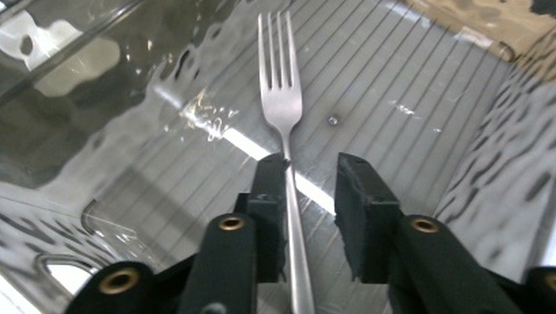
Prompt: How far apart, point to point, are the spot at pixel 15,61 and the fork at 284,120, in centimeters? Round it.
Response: 12

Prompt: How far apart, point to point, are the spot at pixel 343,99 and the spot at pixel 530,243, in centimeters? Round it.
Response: 12

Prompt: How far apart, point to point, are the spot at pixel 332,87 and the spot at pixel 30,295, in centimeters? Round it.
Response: 17

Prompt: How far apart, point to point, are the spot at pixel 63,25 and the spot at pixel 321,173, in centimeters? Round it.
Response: 13

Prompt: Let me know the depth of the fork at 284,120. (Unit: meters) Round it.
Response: 0.17

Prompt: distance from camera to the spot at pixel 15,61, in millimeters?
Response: 108

